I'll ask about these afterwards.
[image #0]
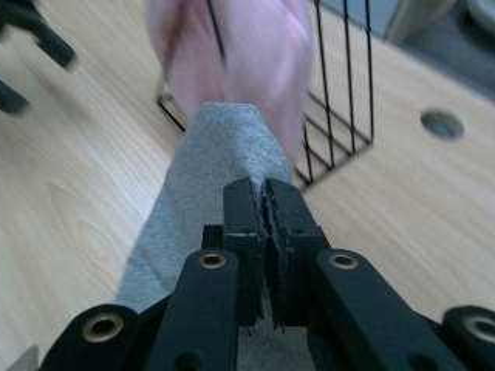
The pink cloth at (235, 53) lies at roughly 21.6 centimeters from the camera.
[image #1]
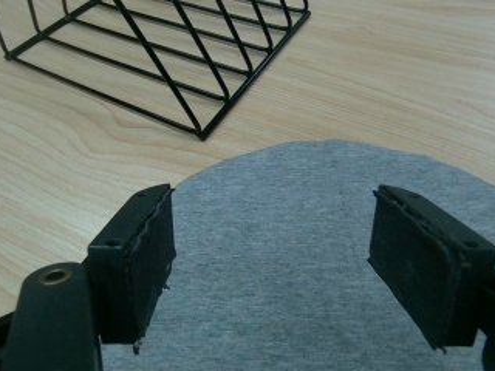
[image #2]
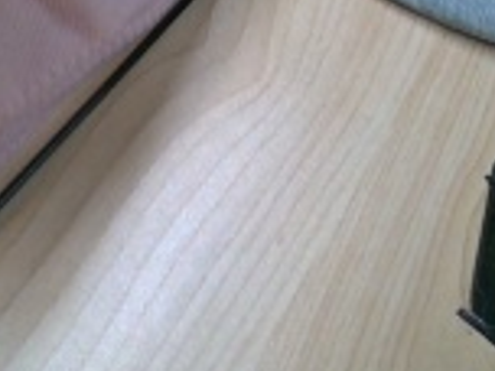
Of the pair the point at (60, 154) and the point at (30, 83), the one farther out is the point at (60, 154).
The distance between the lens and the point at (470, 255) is 23.6 centimeters.
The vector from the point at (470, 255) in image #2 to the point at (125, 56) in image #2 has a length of 13.2 centimeters.
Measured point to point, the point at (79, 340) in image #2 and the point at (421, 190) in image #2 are 12.0 centimeters apart.
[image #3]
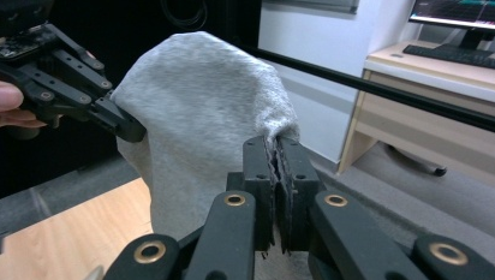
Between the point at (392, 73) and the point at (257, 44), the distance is 77.7 centimeters.
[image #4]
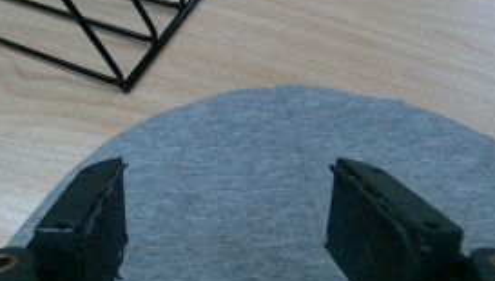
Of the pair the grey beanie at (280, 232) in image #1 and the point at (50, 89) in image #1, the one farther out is the point at (50, 89) in image #1.
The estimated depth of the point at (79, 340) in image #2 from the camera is 20.4 centimeters.
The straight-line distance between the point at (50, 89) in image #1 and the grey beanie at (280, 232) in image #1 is 20.0 centimeters.
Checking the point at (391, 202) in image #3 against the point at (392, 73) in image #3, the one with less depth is the point at (392, 73) in image #3.
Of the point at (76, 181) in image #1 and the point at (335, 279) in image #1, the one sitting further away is the point at (76, 181) in image #1.
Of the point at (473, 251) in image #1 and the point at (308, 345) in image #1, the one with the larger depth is the point at (308, 345) in image #1.
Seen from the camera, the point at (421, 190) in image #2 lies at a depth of 24.4 centimeters.
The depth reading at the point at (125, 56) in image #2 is 25.3 centimeters.
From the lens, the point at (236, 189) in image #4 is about 15.7 centimeters away.
